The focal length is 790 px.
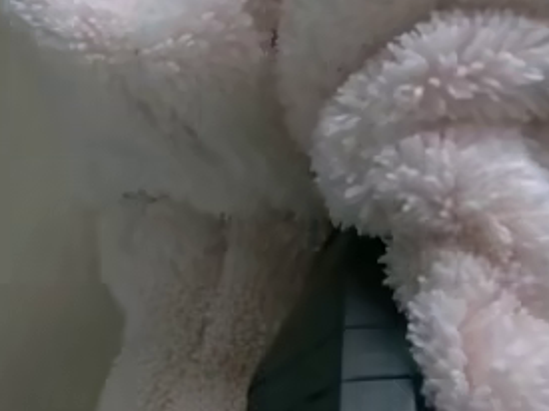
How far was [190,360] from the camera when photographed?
9.2 cm

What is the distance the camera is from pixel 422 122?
0.207 ft

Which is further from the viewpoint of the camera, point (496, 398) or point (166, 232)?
point (166, 232)

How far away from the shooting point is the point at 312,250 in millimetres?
92

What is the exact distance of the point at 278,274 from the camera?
0.092 m

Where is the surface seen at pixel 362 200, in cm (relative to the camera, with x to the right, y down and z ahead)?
(0.7, 0.0, 6.6)

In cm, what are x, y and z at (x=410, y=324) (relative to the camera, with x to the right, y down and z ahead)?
(1.1, 0.9, 6.1)

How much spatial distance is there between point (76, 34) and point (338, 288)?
0.037 metres

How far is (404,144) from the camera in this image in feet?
0.208

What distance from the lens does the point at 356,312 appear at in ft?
0.208

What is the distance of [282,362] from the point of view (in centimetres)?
6.6

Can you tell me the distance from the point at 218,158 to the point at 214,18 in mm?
16

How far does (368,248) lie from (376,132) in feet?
0.034

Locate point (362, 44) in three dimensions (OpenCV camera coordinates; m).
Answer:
(0.008, -0.014, 0.068)

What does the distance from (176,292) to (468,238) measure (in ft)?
0.148

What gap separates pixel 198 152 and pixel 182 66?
0.011m

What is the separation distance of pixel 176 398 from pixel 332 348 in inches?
1.33

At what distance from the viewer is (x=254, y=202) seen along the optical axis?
0.293ft

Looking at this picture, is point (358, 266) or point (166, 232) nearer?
point (358, 266)

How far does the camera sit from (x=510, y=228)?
59 mm
